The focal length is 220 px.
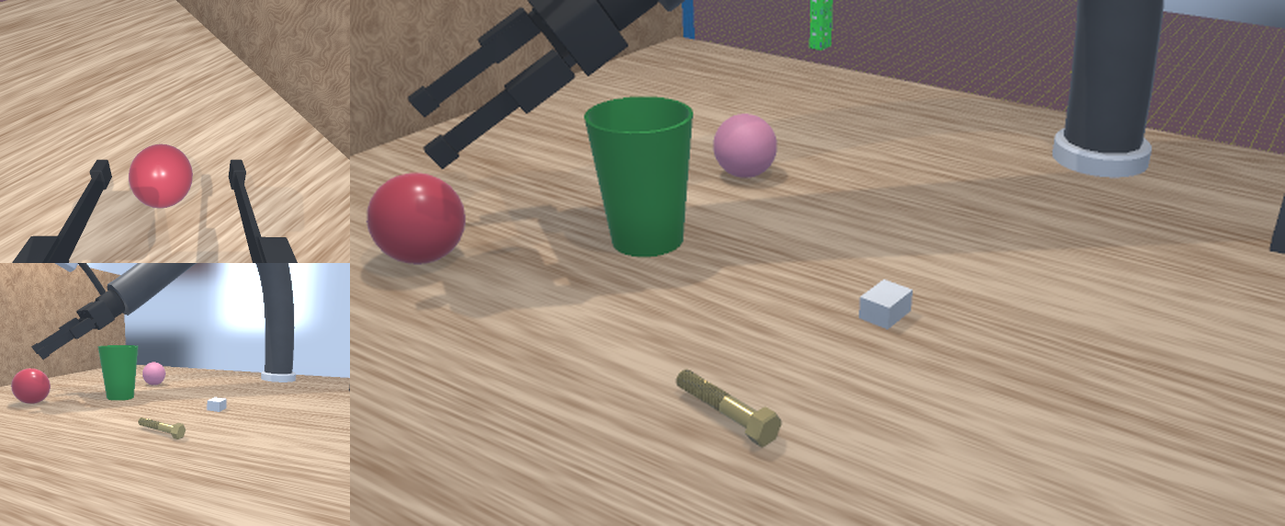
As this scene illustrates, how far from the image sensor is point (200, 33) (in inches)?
15.81

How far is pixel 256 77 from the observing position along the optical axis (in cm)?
34.4

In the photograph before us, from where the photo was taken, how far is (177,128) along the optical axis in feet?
0.983

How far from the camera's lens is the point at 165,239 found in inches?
8.94

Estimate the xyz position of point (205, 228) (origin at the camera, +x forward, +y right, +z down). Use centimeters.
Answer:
(23.1, 3.4, 10.7)

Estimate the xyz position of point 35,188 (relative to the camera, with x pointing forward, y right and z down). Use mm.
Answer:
(262, -162, 69)

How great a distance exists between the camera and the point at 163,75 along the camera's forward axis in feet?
1.151

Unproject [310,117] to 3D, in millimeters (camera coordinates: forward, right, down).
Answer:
(292, 185, -18)

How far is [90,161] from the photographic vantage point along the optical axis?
278mm

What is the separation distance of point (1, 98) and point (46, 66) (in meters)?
0.079

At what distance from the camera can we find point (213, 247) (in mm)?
221

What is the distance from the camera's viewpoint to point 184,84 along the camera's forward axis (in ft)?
1.115

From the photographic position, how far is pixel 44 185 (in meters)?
0.264
